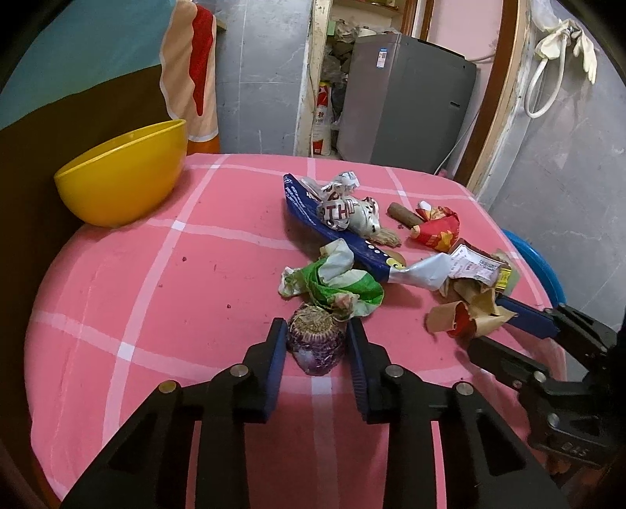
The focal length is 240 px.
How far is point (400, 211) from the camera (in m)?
0.215
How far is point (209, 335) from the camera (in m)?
0.114
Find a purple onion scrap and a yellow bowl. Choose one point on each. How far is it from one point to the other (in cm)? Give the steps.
Purple onion scrap: at (316, 340), depth ~ 10.9 cm
Yellow bowl: at (121, 178), depth ~ 12.0 cm
Gap in the image plane ~ 16.5 cm
Depth gap = 12.0 - 10.9 = 1.1 cm
Straight-line distance = sqrt(gap in the image plane**2 + depth gap**2) = sqrt(16.5**2 + 1.1**2) = 16.5 cm
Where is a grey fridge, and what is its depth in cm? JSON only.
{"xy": [403, 102], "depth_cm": 83.3}
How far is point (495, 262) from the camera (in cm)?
14.4
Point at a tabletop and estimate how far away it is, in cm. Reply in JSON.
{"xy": [164, 282], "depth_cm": 12.9}
